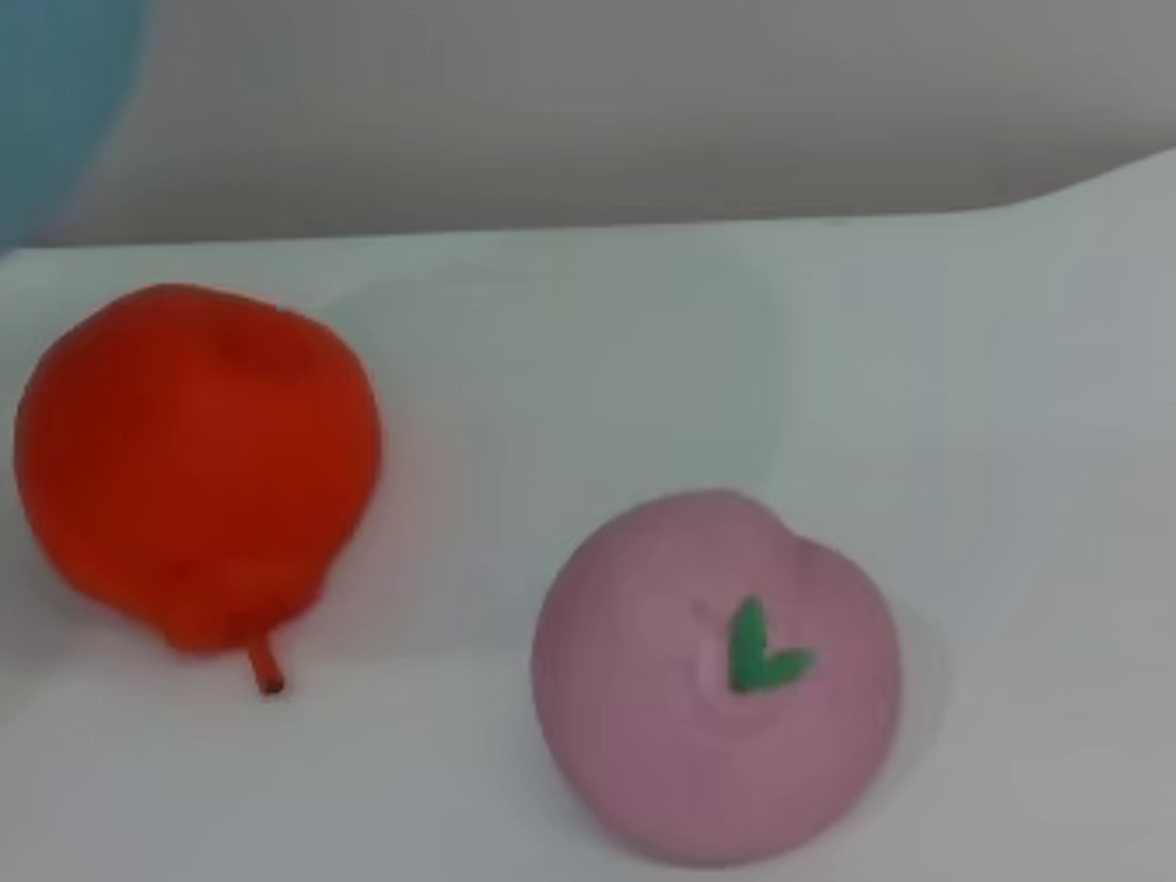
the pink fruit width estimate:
65 mm
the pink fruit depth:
376 mm
